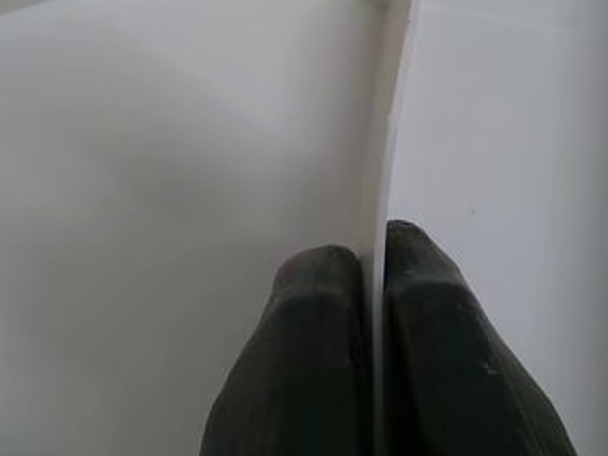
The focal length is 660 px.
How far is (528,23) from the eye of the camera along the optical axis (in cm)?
14.5

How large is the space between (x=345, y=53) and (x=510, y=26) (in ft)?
0.122

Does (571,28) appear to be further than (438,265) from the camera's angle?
Yes

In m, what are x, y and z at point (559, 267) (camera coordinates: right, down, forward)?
(0.048, 0.007, 0.122)

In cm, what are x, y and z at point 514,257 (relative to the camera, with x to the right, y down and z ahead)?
(4.0, 0.5, 12.2)

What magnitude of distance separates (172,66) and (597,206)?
9.5cm

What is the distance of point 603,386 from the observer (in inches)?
4.43

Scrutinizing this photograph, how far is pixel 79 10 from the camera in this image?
5.75 inches

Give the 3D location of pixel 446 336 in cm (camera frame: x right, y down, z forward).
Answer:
(1.5, 1.1, 6.8)

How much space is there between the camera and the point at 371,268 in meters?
0.085

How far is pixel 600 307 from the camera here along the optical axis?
0.118 meters

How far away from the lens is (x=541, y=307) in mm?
119

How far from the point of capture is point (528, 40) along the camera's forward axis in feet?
0.470

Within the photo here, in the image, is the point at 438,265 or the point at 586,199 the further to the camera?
the point at 586,199

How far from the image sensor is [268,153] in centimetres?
14.3

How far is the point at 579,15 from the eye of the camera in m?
0.147

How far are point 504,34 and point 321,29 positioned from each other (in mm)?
41

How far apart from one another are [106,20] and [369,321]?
10.5 centimetres
